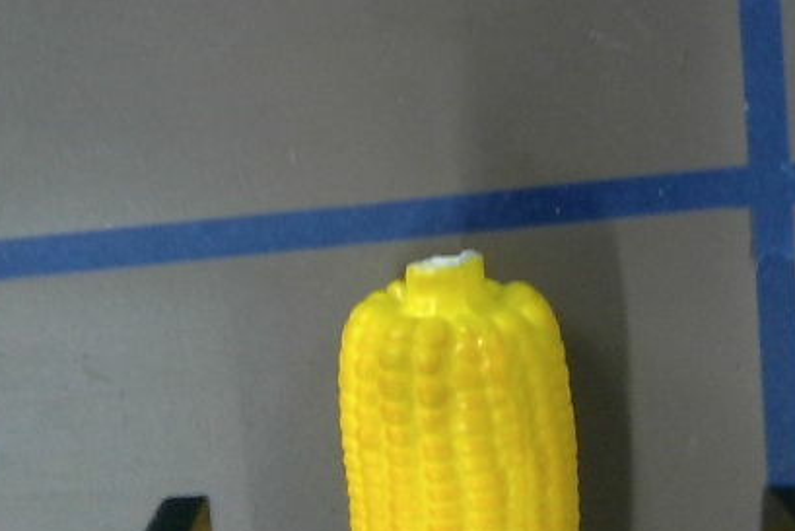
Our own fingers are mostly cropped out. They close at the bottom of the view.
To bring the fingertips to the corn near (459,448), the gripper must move 0.003 m to the left, 0.004 m up and 0.019 m forward.
